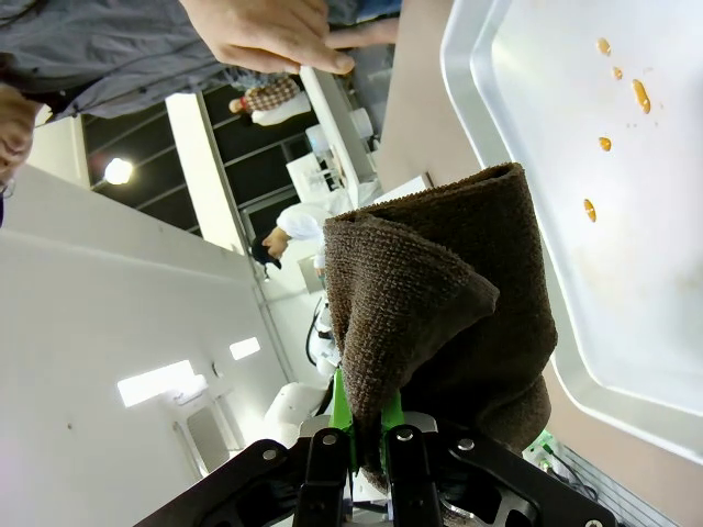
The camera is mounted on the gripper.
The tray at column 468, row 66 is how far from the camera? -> It's about 33.5 cm away.
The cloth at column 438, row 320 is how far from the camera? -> It's about 11.8 cm away.
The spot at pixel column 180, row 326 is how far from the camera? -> It's about 340.8 cm away.
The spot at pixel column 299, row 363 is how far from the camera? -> It's about 582.3 cm away.
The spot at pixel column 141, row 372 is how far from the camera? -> It's about 247.8 cm away.
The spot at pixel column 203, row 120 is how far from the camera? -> It's about 632.2 cm away.
